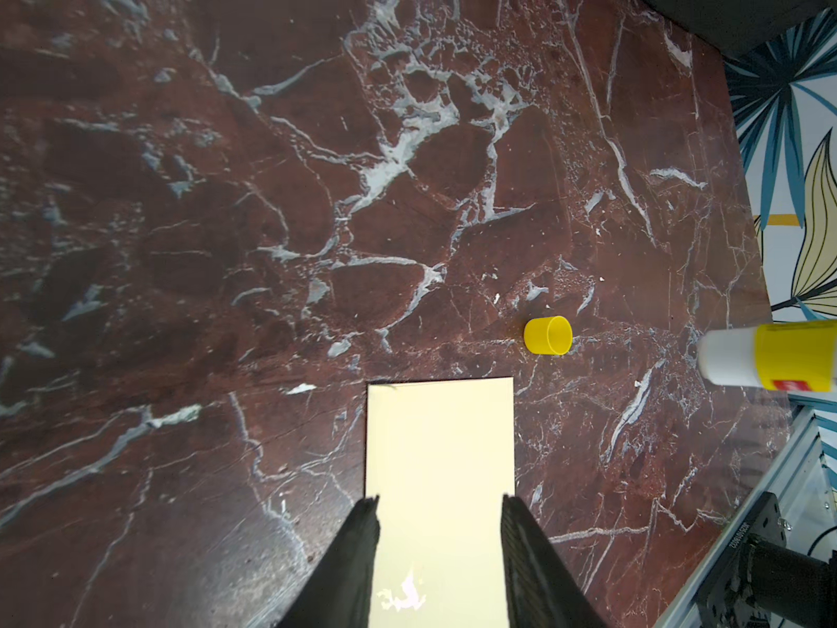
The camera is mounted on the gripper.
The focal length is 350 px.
What's the distance from the claw tips to the pale envelope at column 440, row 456?
(A) 233 mm (B) 130 mm (C) 744 mm (D) 416 mm

B

What distance separates the glue stick from the camera?
(A) 72 mm (B) 42 mm (C) 216 mm (D) 125 mm

D

Find the gripper-frame vertical offset from the pointing axis to the glue stick. In millimeters, please. No need to be exact.

up: 19 mm

Is the glue stick on the gripper's right or left side?
(A) right (B) left

A

